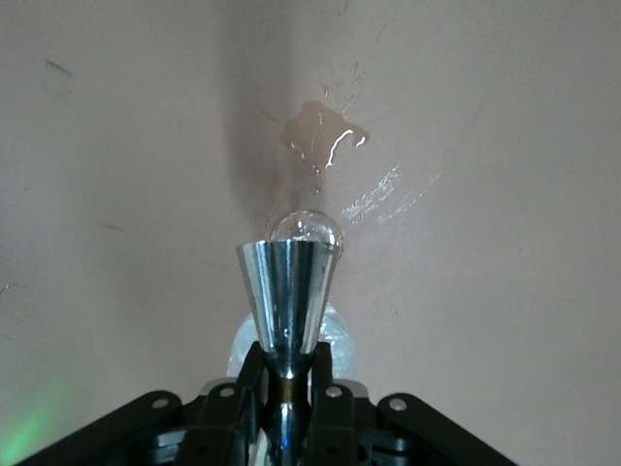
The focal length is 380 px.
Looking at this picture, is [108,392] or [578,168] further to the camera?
[108,392]

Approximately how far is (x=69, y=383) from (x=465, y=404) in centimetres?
49.7

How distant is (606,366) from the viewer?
414 millimetres

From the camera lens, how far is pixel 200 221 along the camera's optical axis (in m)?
0.348

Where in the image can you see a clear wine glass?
(342, 340)

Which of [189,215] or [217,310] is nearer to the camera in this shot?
[189,215]

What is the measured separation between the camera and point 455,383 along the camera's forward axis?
0.439 metres

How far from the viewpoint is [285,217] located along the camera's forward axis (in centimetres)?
34.2

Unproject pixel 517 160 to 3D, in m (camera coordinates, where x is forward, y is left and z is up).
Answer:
(0.305, -0.167, 0.062)

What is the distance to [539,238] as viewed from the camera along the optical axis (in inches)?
13.37

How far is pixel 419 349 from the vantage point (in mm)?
415

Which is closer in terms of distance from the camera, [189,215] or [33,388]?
[189,215]

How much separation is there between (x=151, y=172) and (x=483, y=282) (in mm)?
325

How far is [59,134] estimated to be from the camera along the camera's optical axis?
0.313 metres

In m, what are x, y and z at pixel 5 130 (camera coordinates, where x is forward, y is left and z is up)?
(0.313, 0.259, 0.089)

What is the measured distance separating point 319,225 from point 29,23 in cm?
26.7

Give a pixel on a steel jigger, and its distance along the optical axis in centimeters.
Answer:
(288, 286), 13.2 centimeters

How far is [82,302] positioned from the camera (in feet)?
1.328

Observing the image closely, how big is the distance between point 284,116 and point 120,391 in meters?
0.410
